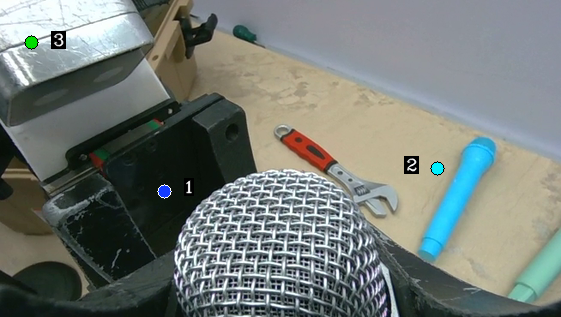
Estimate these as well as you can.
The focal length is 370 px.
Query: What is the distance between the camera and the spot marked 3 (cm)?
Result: Around 10.1 cm.
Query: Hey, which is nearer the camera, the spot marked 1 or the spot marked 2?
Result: The spot marked 1, it seems.
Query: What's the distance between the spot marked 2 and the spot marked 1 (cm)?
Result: About 53.4 cm.
